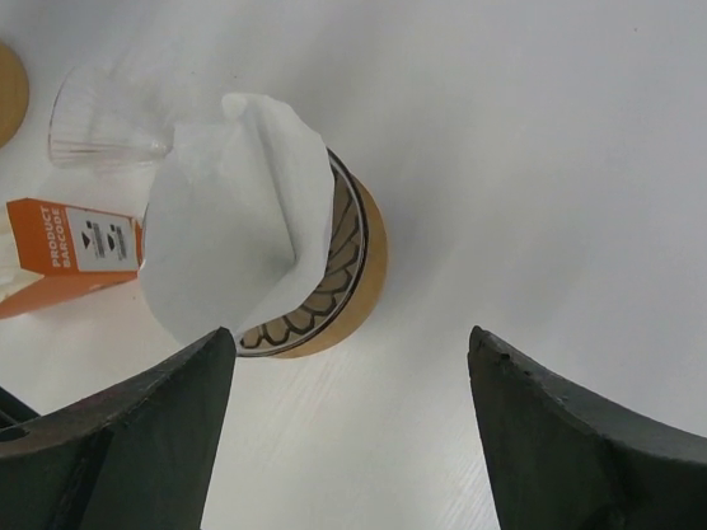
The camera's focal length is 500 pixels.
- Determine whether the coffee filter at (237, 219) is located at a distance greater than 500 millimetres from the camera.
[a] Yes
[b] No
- b
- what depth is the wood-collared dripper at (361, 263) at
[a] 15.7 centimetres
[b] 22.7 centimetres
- b
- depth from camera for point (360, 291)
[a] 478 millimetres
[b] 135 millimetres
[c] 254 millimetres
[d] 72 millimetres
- c
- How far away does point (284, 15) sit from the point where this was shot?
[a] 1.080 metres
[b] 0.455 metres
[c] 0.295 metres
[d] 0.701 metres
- b
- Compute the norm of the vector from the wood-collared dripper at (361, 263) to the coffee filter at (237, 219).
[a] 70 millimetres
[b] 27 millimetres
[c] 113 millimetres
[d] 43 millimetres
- a
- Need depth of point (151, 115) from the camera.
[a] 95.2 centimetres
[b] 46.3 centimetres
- b
